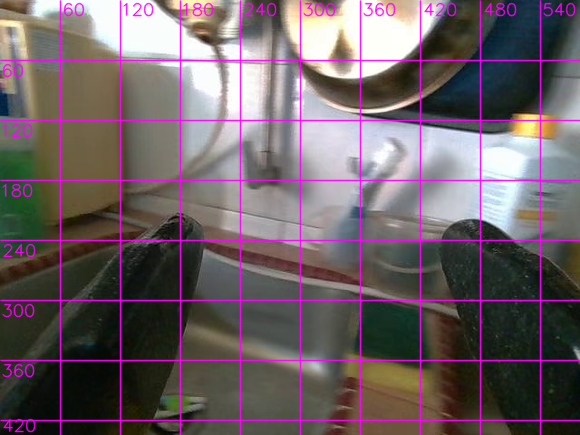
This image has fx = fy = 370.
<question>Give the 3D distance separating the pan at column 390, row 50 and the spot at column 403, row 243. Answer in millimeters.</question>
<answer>213</answer>
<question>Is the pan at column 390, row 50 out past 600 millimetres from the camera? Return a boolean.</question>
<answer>false</answer>
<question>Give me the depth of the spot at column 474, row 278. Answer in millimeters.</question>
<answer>84</answer>
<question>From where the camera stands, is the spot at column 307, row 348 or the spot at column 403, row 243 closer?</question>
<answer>spot at column 403, row 243</answer>
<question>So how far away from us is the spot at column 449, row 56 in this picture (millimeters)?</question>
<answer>394</answer>
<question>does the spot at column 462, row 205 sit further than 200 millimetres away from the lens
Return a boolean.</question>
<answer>true</answer>
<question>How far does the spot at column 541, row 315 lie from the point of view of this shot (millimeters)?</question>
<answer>63</answer>
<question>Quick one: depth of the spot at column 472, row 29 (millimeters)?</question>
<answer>376</answer>
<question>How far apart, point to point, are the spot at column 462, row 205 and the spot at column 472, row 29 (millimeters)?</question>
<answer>213</answer>
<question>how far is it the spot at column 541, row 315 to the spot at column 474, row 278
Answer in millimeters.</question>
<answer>21</answer>
